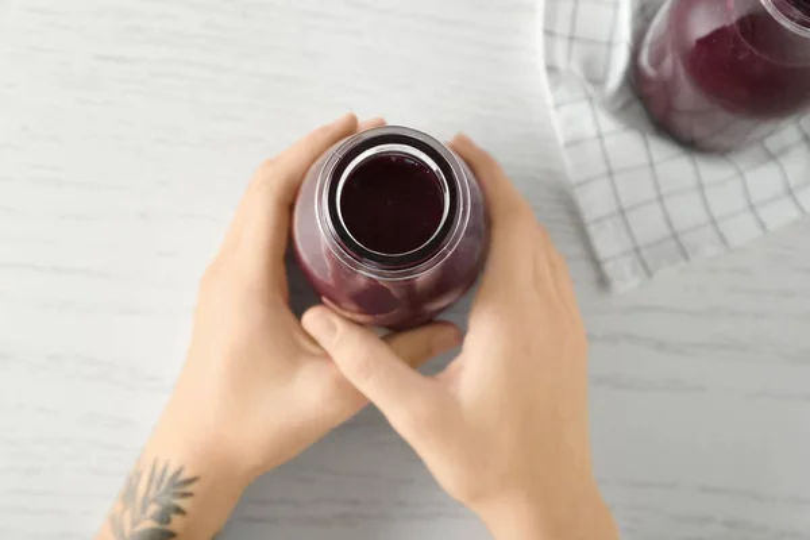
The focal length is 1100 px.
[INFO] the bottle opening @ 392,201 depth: 42.9cm.
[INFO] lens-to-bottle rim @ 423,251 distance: 40.3cm.
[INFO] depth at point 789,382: 52.2cm.
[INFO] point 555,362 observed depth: 47.1cm.
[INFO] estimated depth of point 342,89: 53.4cm.
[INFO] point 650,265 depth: 52.4cm.
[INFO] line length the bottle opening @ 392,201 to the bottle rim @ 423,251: 3.5cm.
